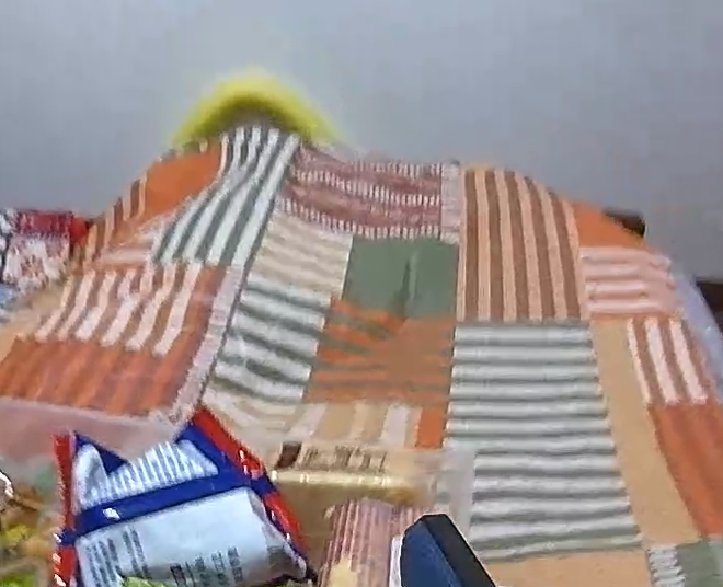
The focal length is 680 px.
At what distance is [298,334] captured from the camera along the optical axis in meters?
0.579

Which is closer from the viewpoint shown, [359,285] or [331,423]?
[331,423]

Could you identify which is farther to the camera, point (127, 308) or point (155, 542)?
point (127, 308)

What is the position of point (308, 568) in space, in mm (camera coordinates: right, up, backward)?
(-18, -108, -252)

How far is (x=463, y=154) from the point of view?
1.590 meters

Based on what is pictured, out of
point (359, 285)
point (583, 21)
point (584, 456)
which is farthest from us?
point (583, 21)

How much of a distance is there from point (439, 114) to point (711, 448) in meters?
1.234

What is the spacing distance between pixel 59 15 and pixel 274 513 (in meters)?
1.529

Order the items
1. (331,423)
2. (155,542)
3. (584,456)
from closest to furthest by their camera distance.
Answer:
(155,542) < (584,456) < (331,423)

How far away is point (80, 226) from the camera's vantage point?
995 mm

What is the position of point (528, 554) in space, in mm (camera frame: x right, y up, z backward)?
(97, -137, -344)

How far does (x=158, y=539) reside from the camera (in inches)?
8.86

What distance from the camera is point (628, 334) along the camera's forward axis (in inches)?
22.29

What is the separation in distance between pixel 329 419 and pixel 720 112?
4.864 ft

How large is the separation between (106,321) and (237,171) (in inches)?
10.16

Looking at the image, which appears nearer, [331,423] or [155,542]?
[155,542]

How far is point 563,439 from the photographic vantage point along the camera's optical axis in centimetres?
45.7

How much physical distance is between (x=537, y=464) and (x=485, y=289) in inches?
9.22

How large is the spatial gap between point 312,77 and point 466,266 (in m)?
0.983

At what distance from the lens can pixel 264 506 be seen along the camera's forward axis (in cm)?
25.3

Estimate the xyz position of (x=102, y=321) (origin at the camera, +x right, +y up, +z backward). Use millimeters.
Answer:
(-224, -23, -559)

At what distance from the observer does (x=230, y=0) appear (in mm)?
1410

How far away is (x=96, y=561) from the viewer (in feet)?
0.716
